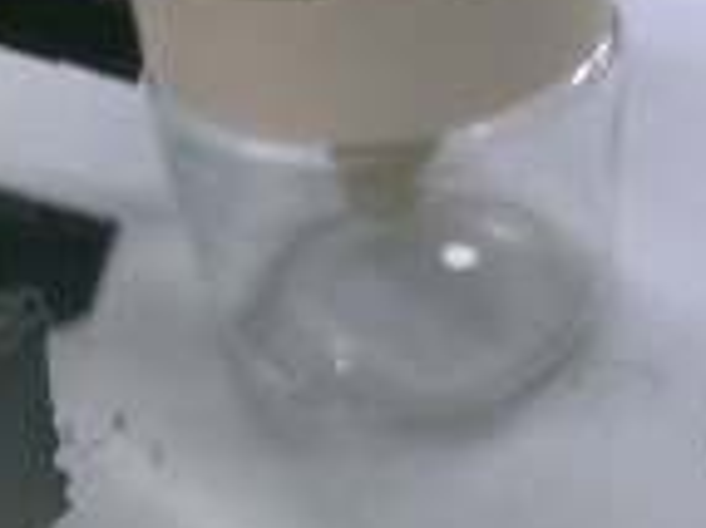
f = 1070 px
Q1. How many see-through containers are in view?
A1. There is one see-through container.

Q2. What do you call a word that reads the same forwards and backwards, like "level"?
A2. A word like that is called a palindrome.

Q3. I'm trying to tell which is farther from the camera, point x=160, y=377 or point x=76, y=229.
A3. point x=160, y=377

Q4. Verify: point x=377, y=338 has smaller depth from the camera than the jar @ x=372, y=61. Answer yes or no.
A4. no

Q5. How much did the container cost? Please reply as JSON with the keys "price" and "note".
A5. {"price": null, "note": "The photo can't show what the container cost."}

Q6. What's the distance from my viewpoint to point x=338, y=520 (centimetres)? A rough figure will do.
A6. 19 cm

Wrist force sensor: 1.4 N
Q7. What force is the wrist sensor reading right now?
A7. 1.4 N

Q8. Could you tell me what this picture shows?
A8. It is a blurry close-up of a clear container with a beige top standing on a whitish surface, with dark, rough-edged shapes along the left side.

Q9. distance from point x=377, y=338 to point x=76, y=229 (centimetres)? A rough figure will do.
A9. 7 cm

